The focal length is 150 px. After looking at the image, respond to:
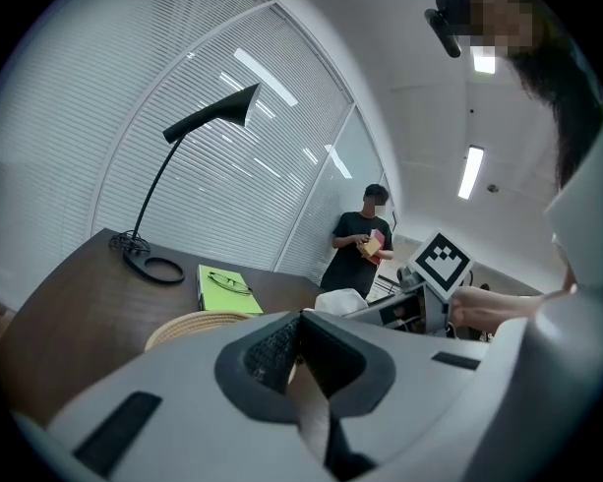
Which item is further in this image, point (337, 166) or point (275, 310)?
point (337, 166)

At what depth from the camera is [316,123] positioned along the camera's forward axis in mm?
870

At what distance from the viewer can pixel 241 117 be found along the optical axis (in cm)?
32.4

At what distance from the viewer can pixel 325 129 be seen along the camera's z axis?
94.0 cm

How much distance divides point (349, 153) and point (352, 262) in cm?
98.9

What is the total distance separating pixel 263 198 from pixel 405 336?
847 mm

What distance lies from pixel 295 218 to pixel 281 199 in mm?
188

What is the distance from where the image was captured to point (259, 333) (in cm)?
7.3

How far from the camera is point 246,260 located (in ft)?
2.794

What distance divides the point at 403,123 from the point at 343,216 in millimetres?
2169

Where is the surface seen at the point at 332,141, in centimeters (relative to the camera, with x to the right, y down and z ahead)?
(25.1, -79.2, 103.3)

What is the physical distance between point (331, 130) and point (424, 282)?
1242 mm

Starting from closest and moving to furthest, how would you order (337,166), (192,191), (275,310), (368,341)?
(368,341), (275,310), (192,191), (337,166)

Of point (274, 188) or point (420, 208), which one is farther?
point (420, 208)

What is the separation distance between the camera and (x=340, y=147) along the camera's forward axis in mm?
1116

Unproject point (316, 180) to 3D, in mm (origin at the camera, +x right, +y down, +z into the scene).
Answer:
(109, -446, 1043)

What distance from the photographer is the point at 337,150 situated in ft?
3.611

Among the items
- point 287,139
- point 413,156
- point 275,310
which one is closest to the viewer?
point 275,310

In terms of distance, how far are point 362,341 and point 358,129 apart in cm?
170.8

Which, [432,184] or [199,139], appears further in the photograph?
[432,184]

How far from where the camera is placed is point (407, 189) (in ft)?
10.139

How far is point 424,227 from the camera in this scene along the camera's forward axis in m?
2.998

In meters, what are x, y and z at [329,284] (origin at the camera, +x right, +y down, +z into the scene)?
(0.246, 0.391, 1.283)
